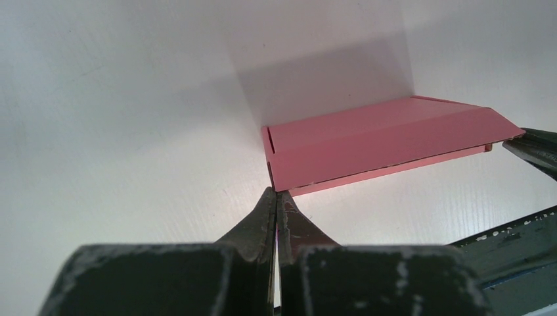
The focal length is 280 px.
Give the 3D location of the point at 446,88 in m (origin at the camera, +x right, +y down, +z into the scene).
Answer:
(0.138, -0.058, 0.232)

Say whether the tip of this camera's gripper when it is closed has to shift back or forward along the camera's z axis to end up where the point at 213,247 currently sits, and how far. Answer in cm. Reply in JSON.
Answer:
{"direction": "back", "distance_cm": 11.6}

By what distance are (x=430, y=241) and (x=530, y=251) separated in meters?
0.114

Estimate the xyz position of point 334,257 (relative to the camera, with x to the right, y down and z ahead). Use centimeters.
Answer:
(0.6, 1.1, 3.3)

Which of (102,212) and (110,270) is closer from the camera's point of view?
(110,270)

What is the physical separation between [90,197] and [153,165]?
2.27 inches

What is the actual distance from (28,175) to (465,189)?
1.217 feet

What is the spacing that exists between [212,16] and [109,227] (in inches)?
7.37

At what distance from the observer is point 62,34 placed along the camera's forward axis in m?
0.190

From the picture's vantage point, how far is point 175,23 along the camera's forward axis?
0.642 ft

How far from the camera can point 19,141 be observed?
206mm

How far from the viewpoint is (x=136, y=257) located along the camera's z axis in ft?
0.107

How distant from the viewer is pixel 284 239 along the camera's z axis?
8.1 centimetres

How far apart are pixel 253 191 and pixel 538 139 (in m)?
0.184

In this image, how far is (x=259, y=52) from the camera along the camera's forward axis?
8.18 inches

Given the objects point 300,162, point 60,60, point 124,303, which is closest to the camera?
point 124,303

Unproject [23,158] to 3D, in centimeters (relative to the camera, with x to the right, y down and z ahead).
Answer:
(-19.3, -0.1, 21.0)

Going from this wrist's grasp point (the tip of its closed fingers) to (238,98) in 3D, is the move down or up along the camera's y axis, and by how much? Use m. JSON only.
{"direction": "up", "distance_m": 0.064}

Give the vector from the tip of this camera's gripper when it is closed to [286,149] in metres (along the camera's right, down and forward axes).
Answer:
(0.005, -0.023, 0.003)

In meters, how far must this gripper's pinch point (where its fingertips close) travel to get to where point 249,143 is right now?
0.086

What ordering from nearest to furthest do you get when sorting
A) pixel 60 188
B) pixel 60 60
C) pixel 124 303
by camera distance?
pixel 124 303 < pixel 60 60 < pixel 60 188

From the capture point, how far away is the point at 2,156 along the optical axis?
0.208 meters

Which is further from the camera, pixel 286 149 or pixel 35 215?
pixel 35 215

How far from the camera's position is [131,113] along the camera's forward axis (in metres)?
0.210

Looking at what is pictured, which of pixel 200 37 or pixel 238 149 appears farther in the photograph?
pixel 238 149

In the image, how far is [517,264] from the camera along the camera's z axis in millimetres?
294

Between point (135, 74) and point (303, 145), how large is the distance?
13.8 centimetres
